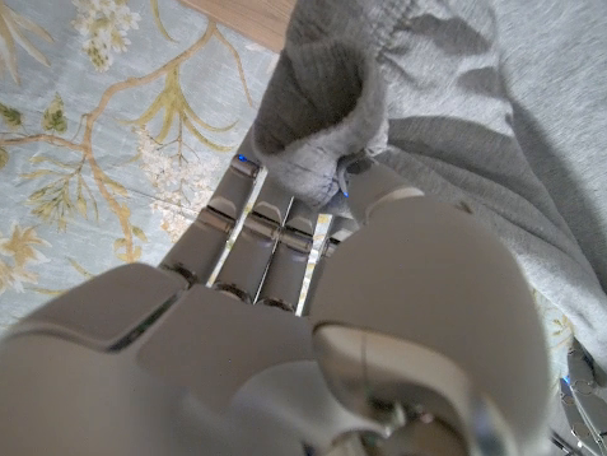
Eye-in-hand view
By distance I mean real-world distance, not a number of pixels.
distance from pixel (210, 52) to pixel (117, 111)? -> ~5.8 in
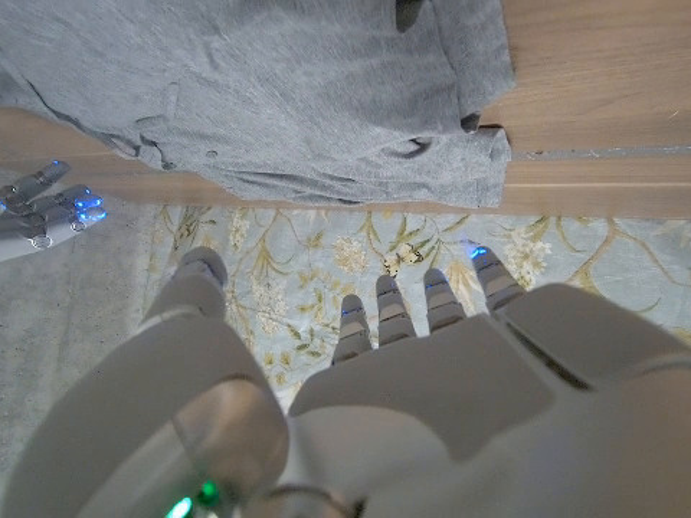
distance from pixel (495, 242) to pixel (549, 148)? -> ~11.4 in
